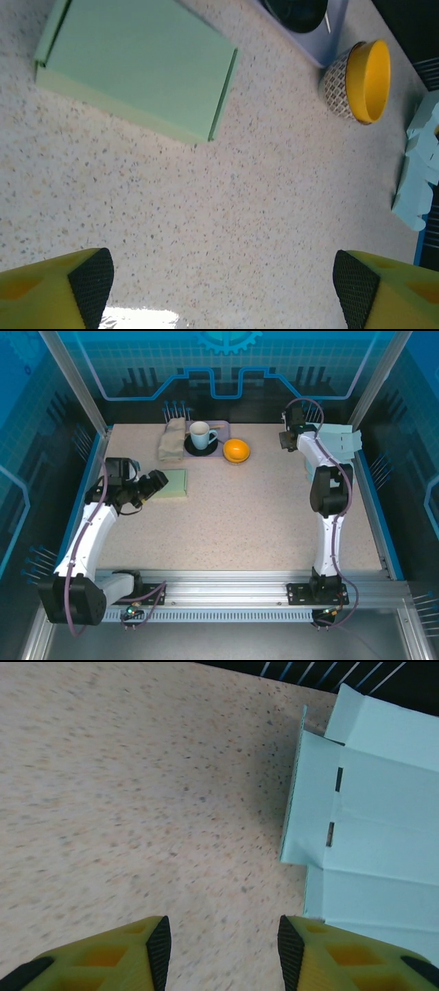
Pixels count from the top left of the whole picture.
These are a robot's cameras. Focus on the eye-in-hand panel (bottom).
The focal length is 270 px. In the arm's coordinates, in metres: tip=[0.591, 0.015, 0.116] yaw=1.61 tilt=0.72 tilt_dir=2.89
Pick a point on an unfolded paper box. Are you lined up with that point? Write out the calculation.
Unfolded paper box: pixel (377, 833)
Spot straight below the gripper: (189, 910)
Error right in the image ≈ 0.153 m
Error up in the image ≈ 0.059 m
Image right, in the arm's axes = (cos(yaw), sin(yaw)) = (cos(1.61), sin(1.61)) = (-0.039, 0.999)
Image up, in the arm's axes = (-sin(yaw), cos(yaw)) = (-0.999, -0.039)
Move = error right * image right + error up * image up = 0.153 * (-0.039, 0.999) + 0.059 * (-0.999, -0.039) = (-0.065, 0.151) m
Goal = tip + move = (0.591, 0.015) + (-0.065, 0.151) = (0.526, 0.166) m
Distance to move = sqrt((-0.065)^2 + 0.151^2) = 0.164 m
Lined up (within 0.02 m)? 0.164 >= 0.02, so no
